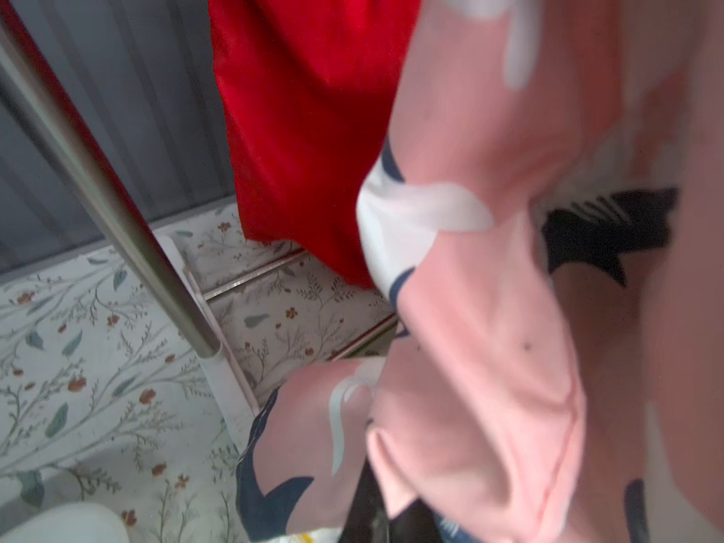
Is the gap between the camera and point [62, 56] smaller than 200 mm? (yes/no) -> No.
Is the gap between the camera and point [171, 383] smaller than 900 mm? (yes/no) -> Yes.
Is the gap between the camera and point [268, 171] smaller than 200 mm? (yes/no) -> No.
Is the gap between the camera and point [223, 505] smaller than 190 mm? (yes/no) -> No.
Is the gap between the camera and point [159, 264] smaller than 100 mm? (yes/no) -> No.
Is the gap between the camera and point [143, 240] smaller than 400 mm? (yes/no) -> Yes.
